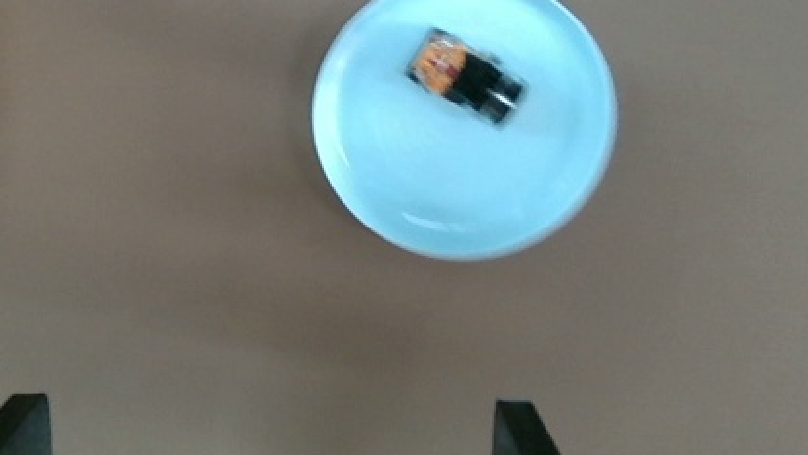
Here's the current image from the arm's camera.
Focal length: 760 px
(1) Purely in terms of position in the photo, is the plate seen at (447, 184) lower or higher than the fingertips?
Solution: Higher.
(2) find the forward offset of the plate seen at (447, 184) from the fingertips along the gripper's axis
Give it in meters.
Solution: 0.340 m.
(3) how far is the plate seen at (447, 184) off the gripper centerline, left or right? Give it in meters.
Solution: 0.093 m right.
